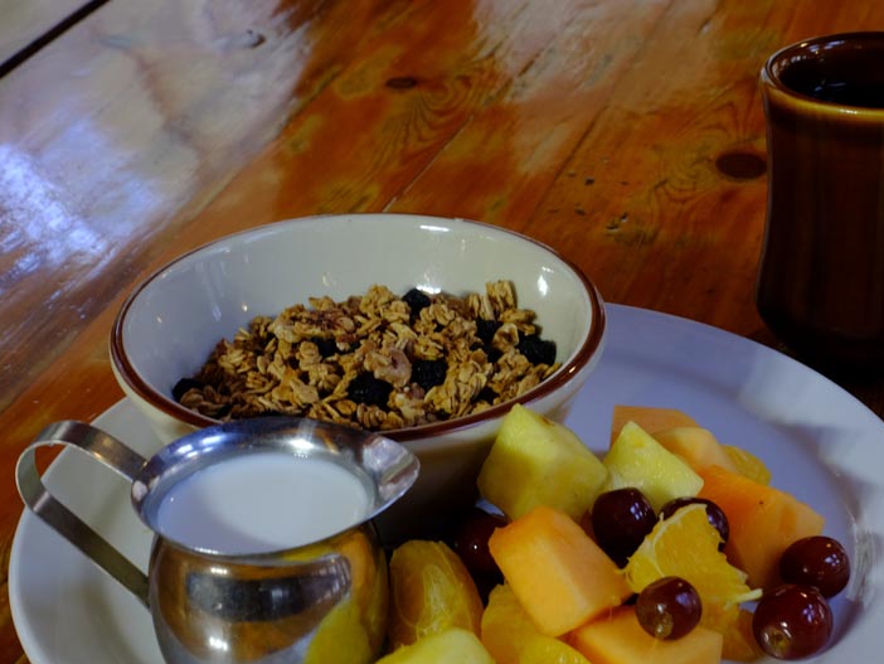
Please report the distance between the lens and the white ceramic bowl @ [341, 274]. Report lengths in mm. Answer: 620 mm
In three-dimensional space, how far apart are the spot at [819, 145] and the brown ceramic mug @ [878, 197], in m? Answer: 0.023 m
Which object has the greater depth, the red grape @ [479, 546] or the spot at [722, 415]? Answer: the spot at [722, 415]
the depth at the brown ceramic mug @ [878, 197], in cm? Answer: 58.0 cm
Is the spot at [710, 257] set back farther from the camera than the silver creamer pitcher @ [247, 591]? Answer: yep
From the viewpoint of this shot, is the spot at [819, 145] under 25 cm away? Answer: nope
